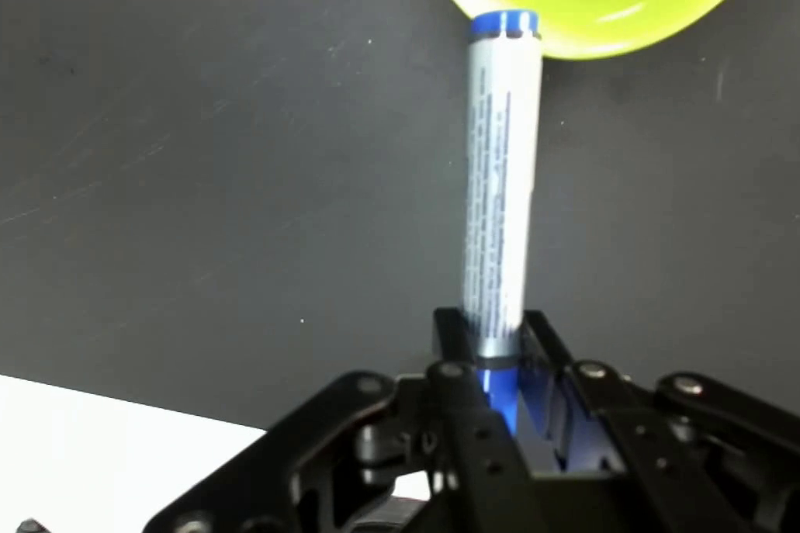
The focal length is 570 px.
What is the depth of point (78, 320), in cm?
41.9
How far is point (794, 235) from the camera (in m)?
0.274
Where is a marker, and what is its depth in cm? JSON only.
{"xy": [506, 45], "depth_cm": 13.6}
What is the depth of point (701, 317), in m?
0.312
